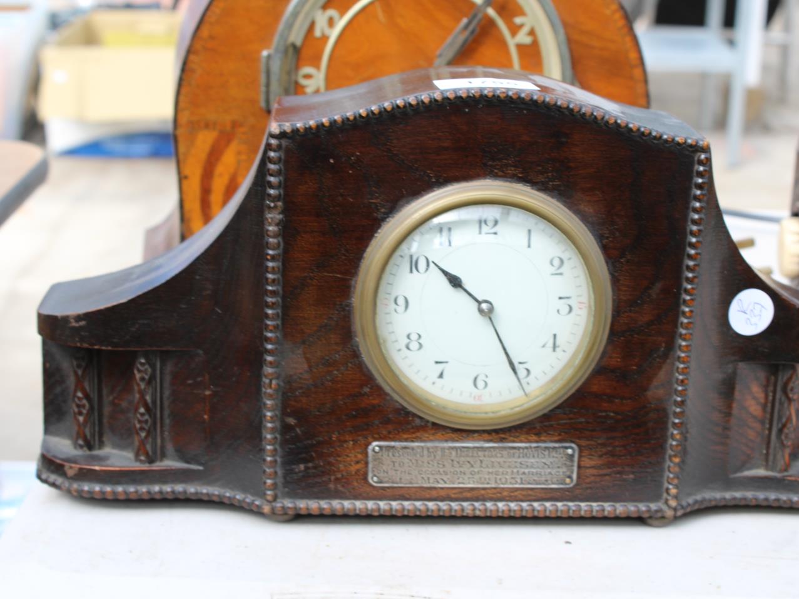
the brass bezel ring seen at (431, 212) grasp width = 11.0 centimeters
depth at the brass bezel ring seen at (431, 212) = 77.0 centimeters
